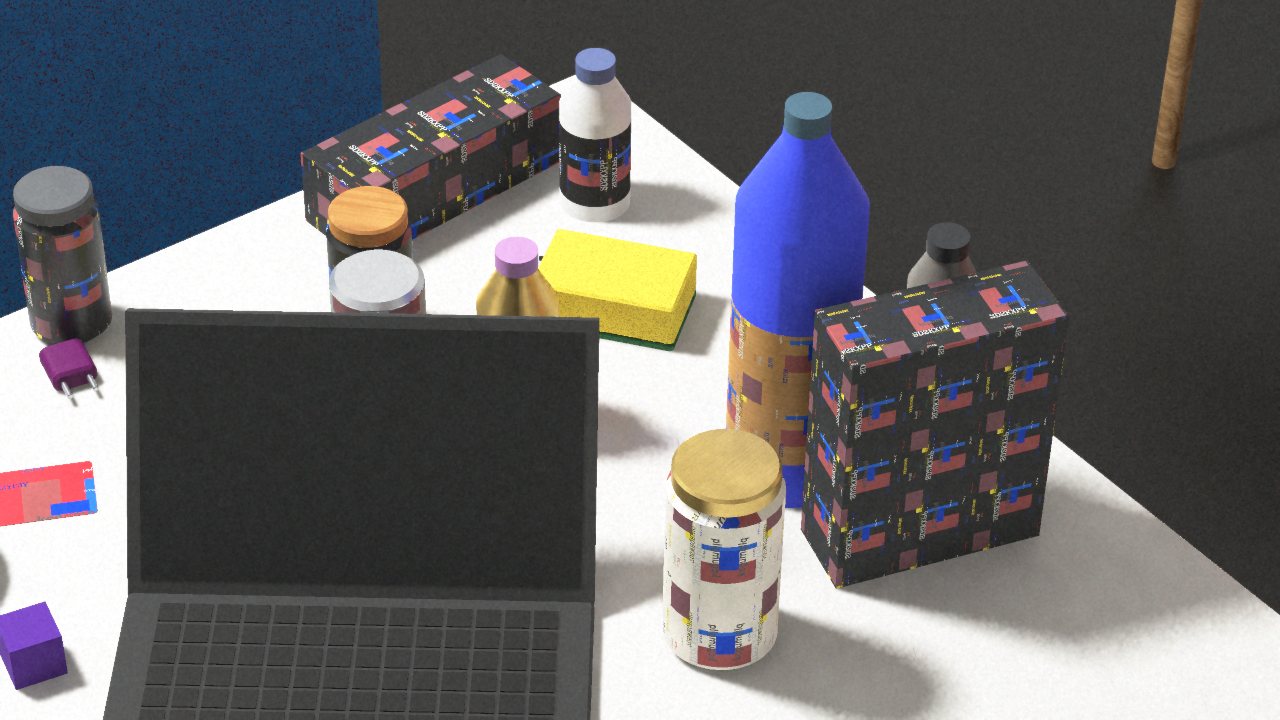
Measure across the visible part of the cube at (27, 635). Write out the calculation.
Real span ≈ 4.9 cm
Edges: (19, 609), (42, 681)
Span in pixels = √((42 − 19)² + (681 − 609)²) = 76 px
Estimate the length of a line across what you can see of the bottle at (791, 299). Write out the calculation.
Real span ≈ 7.7 cm
Edges: (731, 296), (846, 302)
Span in pixels = √((846 − 731)² + (302 − 296)²) = 115 px
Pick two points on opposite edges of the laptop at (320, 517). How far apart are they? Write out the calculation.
Real span ≈ 30.9 cm
Edges: (127, 514), (595, 523)
Span in pixels = √((595 − 127)² + (523 − 514)²) = 468 px
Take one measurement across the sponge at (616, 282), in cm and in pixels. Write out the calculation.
Real span ≈ 7.9 cm
Edges: (606, 339), (624, 240)
Span in pixels = √((624 − 606)² + (339 − 240)²) = 101 px
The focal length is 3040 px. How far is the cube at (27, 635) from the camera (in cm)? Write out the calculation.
Distance from the camera = focal length × real span ÷ span in pixels = 3040 × 4.9 ÷ 76 = 196.0 cm
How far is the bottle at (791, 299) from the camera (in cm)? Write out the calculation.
Distance from the camera = focal length × real span ÷ span in pixels = 3040 × 7.7 ÷ 115 = 203.5 cm
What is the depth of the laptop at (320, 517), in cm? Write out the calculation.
Distance from the camera = focal length × real span ÷ span in pixels = 3040 × 30.9 ÷ 468 = 200.7 cm
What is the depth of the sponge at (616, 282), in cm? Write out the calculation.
Distance from the camera = focal length × real span ÷ span in pixels = 3040 × 7.9 ÷ 101 = 237.8 cm
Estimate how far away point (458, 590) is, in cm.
201.7
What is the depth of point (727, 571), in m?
1.922
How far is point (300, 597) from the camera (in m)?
2.018
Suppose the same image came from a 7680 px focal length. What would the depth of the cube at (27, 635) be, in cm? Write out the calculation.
Distance from the camera = focal length × real span ÷ span in pixels = 7680 × 4.9 ÷ 76 = 495.2 cm
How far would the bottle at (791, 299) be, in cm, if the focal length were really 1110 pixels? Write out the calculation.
Distance from the camera = focal length × real span ÷ span in pixels = 1110 × 7.7 ÷ 115 = 74.3 cm
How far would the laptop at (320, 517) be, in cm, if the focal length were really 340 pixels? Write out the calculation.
Distance from the camera = focal length × real span ÷ span in pixels = 340 × 30.9 ÷ 468 = 22.4 cm
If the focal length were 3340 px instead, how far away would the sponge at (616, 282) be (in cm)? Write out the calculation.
Distance from the camera = focal length × real span ÷ span in pixels = 3340 × 7.9 ÷ 101 = 261.2 cm
